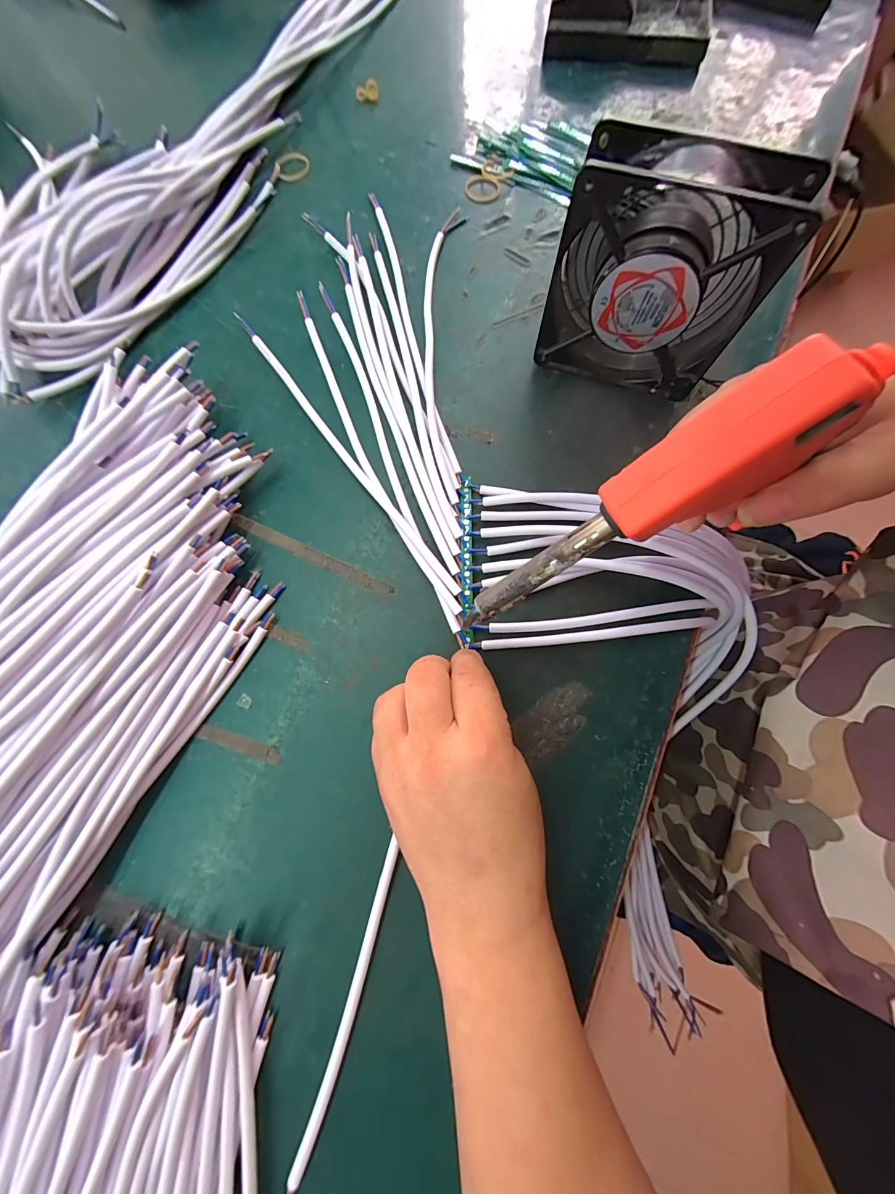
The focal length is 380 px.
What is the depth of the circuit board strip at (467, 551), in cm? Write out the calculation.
Endpoints: (467, 478), (470, 646)
True size: about 11.7 cm
Apparent size = sqrt((470 - 467)^2 + (646 - 478)^2) = 168 px
Distance = focal length * true size / apparent size = 380 * 11.7 / 168 = 26.5 cm
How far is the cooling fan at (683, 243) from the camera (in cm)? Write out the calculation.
Endpoints: (715, 138), (651, 391)
True size: about 16.9 cm
Apparent size = sqrt((715 - 651)^2 + (391 - 138)^2) = 261 px
Distance = focal length * true size / apparent size = 380 * 16.9 / 261 = 24.6 cm
